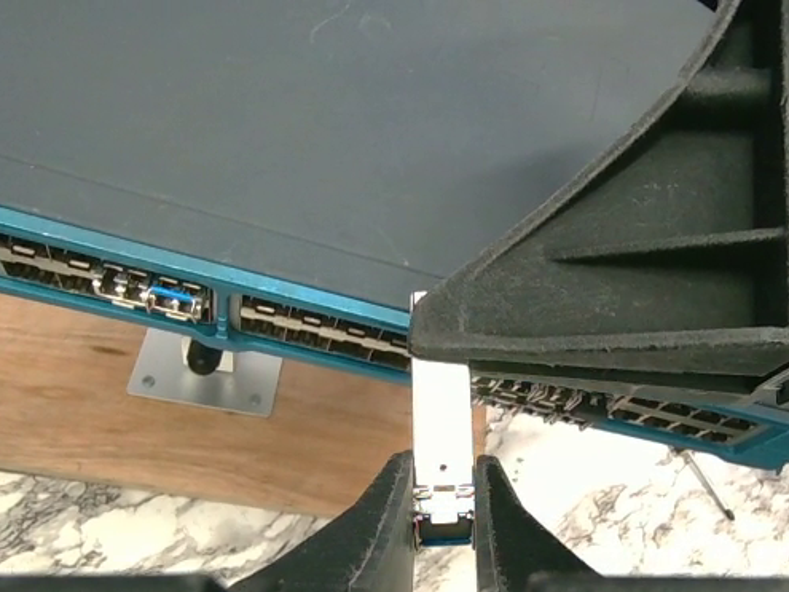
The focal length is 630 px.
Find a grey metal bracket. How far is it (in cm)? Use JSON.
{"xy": [241, 386], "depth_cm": 46.7}
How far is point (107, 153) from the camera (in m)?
0.176
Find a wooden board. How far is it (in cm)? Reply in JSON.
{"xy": [47, 407], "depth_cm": 41.9}
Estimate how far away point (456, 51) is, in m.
0.250
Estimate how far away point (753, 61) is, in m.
0.137
